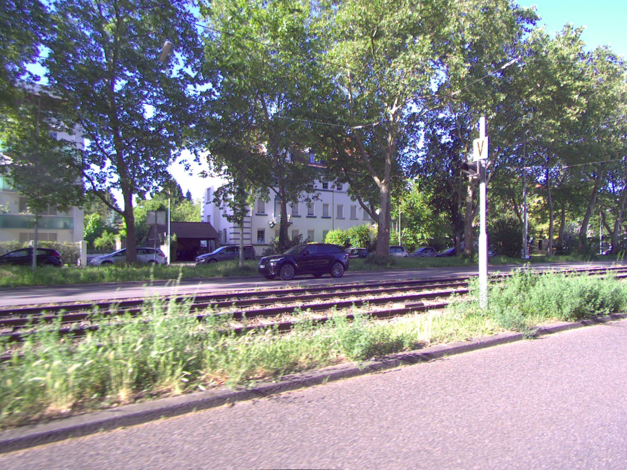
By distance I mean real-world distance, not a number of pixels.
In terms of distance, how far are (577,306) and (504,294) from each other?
68.7 inches

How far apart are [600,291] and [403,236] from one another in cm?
4985

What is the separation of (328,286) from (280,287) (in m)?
1.62

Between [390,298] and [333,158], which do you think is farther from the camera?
[333,158]

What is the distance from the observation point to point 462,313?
653cm

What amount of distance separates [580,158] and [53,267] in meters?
33.5

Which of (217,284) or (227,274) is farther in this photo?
(227,274)

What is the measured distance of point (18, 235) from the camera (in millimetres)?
31577

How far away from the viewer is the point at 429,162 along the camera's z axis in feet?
134

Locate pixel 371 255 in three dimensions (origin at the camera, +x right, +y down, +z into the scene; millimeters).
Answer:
(3851, 1326, 25808)

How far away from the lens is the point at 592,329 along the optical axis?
6590 mm

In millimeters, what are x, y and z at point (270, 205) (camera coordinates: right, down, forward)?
(-5029, -3344, 44836)

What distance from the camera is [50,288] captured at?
12.9 m

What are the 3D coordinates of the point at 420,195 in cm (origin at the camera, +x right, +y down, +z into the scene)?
(1495, -534, 5472)

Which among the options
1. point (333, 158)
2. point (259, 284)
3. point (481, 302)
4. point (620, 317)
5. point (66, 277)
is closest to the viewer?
point (481, 302)

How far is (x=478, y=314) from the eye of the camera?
688cm

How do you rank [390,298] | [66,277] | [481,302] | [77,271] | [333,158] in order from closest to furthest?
[481,302]
[390,298]
[66,277]
[77,271]
[333,158]

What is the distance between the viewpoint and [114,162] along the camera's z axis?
22.1 meters

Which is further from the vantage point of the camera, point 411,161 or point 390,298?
point 411,161

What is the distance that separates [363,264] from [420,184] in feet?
76.6

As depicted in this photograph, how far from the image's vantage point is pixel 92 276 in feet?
53.7

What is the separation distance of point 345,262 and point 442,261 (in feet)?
41.4

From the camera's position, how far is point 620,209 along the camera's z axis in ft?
185
